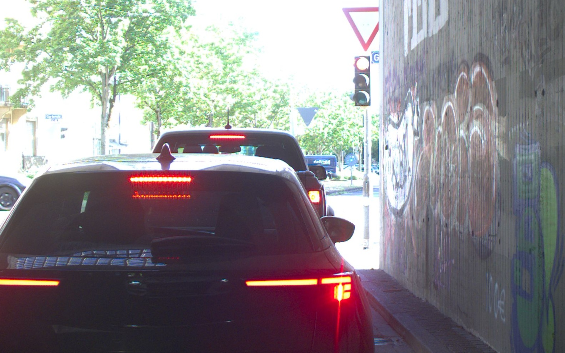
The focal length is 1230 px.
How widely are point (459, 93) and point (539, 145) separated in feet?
10.3

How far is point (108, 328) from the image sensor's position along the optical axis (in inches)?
180

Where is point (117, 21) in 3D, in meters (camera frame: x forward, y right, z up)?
(54.13, -7.24, 6.78)

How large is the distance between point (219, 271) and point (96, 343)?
21.4 inches

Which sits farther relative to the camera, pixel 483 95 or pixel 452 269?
pixel 452 269

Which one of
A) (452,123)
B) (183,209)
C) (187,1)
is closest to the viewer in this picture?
(183,209)

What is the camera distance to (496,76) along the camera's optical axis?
30.7ft

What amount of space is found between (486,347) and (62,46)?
49.8 m

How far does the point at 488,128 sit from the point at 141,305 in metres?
5.45

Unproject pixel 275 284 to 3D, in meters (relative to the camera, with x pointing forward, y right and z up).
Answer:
(4.67, -0.03, -0.41)

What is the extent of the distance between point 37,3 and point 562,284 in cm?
6163

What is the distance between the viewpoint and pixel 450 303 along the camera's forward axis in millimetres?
11556

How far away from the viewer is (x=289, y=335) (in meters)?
4.67

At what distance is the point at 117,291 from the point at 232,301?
43 cm

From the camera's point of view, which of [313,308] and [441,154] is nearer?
[313,308]

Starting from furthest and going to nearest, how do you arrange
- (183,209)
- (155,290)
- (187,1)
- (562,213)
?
(187,1) → (562,213) → (183,209) → (155,290)

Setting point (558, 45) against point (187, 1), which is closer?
point (558, 45)

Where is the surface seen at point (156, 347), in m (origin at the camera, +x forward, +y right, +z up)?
(4.62, -0.47, -0.64)

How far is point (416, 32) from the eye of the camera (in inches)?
540

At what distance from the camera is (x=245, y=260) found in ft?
15.6

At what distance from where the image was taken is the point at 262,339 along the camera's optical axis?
467 centimetres

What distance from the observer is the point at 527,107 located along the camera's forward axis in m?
8.32

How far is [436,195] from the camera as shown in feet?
40.1
